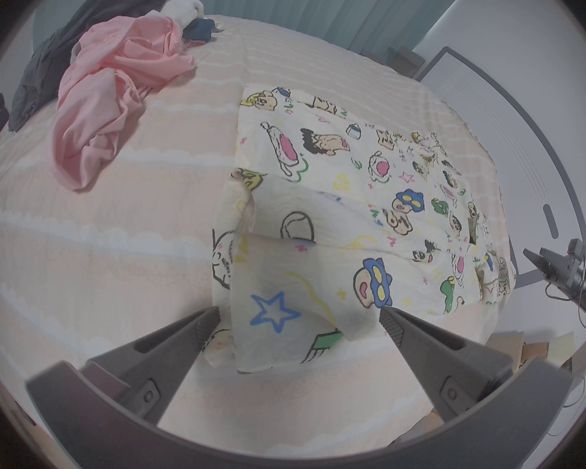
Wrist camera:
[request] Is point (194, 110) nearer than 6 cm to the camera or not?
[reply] no
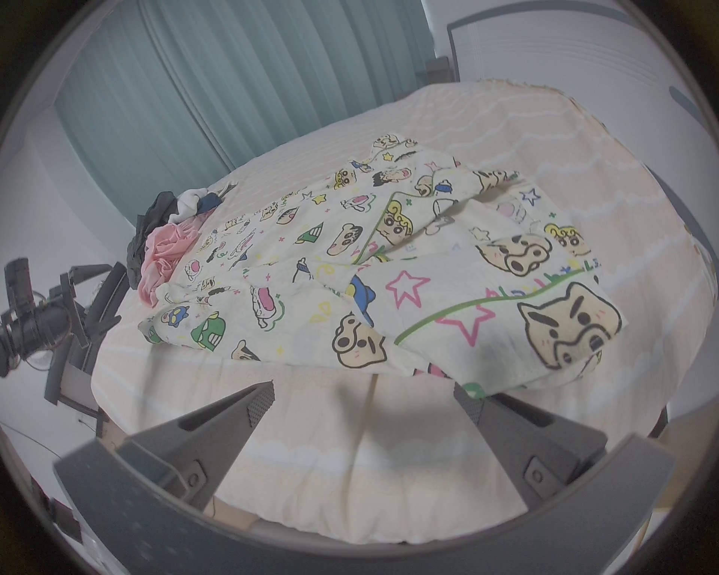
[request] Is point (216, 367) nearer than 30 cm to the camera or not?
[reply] yes
